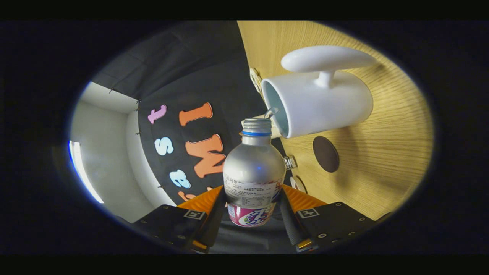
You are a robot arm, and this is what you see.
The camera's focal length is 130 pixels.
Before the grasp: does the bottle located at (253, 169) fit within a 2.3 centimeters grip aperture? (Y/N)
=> N
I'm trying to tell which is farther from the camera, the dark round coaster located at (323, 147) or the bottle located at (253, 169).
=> dark round coaster
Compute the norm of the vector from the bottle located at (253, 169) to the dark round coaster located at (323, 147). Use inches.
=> 7.5
